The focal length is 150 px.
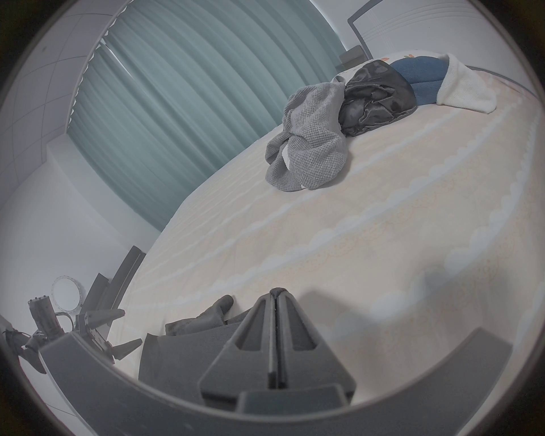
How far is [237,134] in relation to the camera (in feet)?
4.112

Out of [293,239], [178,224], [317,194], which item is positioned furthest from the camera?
[178,224]

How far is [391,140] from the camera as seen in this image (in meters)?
0.163

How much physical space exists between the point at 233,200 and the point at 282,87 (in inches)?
49.09

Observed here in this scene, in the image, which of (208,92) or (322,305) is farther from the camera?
(208,92)

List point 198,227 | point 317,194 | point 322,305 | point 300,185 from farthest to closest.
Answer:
point 198,227 > point 300,185 > point 317,194 > point 322,305

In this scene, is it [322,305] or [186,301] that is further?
[186,301]

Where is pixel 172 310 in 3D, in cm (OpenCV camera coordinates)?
(-17.8, 16.4, 20.3)

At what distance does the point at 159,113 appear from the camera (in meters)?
1.033

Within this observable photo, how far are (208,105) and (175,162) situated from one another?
72.0 cm

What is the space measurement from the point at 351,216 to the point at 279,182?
143mm

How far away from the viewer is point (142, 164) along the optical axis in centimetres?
135.5

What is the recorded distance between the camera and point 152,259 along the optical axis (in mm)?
563

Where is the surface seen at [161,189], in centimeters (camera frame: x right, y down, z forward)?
(-143.2, -37.2, 161.0)

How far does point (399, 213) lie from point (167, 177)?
79.48 inches

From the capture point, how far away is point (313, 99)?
0.181 m

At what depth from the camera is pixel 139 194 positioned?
1.630 m

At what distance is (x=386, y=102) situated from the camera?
171 mm

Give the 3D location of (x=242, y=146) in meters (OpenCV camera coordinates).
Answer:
(-0.293, -0.702, 1.328)

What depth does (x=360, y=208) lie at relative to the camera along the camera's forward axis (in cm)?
13.1

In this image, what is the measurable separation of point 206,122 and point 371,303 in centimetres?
159.8

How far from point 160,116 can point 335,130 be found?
1726mm
